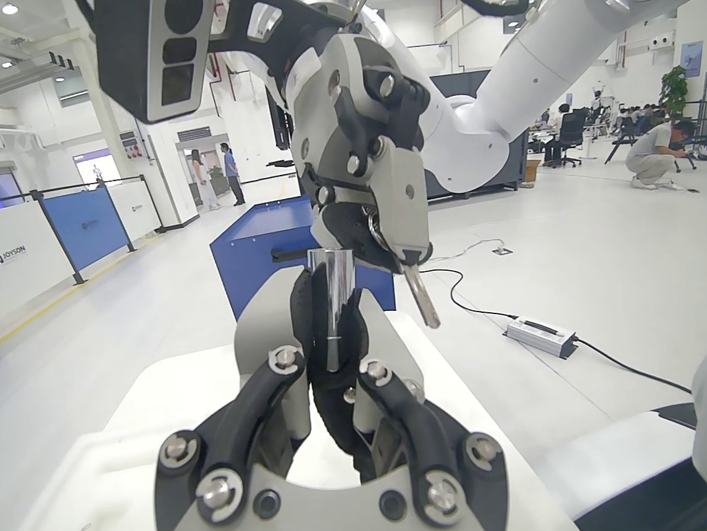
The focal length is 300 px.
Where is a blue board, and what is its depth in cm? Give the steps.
Pixel: (86, 219)
Edges: (73, 193), (103, 256)
Span in the image = sqrt((103 - 73)^2 + (256 - 193)^2) = 70 px
True span: about 90.6 cm
Distance from the camera = focal length * true span / span in the image = 300 * 90.6 / 70 = 388.3 cm
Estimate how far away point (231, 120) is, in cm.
647.5
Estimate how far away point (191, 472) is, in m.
0.065
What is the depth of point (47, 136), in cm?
481.8
